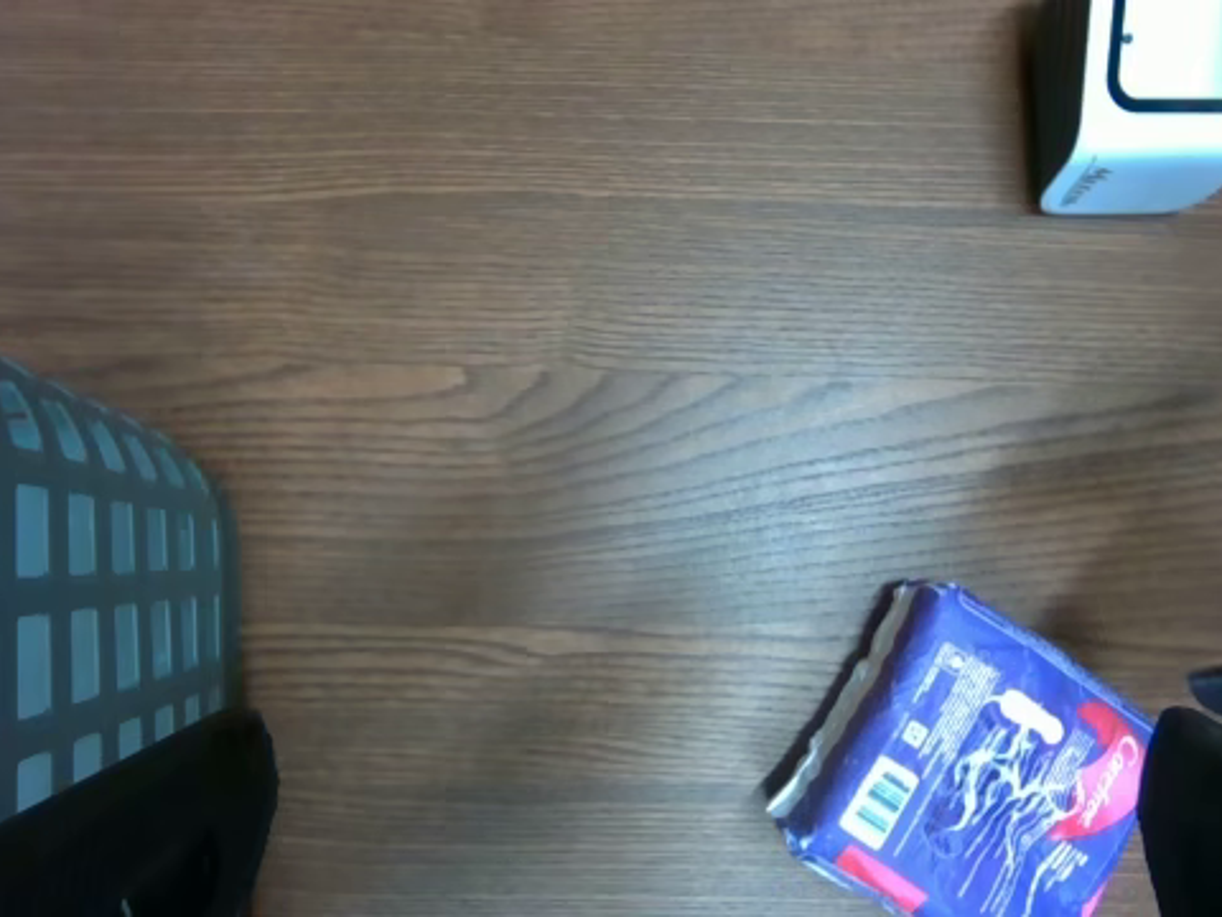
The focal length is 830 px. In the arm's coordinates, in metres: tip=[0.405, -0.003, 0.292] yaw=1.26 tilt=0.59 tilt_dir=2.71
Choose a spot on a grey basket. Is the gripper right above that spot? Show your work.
Grey basket: pixel (54, 523)
Going straight down, the gripper lands at: (641, 616)
Error right in the image: about -0.169 m
Error up in the image: about 0.032 m
Image right, in the arm's axes = (cos(yaw), sin(yaw)) = (cos(1.26), sin(1.26)) = (0.306, 0.952)
Image up, in the arm's axes = (-sin(yaw), cos(yaw)) = (-0.952, 0.306)
Move = error right * image right + error up * image up = -0.169 * (0.306, 0.952) + 0.032 * (-0.952, 0.306) = (-0.082, -0.151) m
Target = tip + move = (0.405, -0.003) + (-0.082, -0.151) = (0.323, -0.154) m
Distance to move = sqrt((-0.082)^2 + (-0.151)^2) = 0.172 m
Lined up (within 0.02 m)? 0.172 >= 0.02, so no
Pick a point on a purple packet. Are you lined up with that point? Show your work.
Purple packet: pixel (953, 806)
Going straight down, the gripper lands at: (641, 616)
Error right in the image: about 0.126 m
Error up in the image: about -0.072 m
Image right, in the arm's axes = (cos(yaw), sin(yaw)) = (cos(1.26), sin(1.26)) = (0.306, 0.952)
Image up, in the arm's axes = (-sin(yaw), cos(yaw)) = (-0.952, 0.306)
Move = error right * image right + error up * image up = 0.126 * (0.306, 0.952) + (-0.072) * (-0.952, 0.306) = (0.107, 0.098) m
Target = tip + move = (0.405, -0.003) + (0.107, 0.098) = (0.512, 0.095) m
Distance to move = sqrt(0.107^2 + 0.098^2) = 0.145 m
Lined up (within 0.02 m)? 0.145 >= 0.02, so no
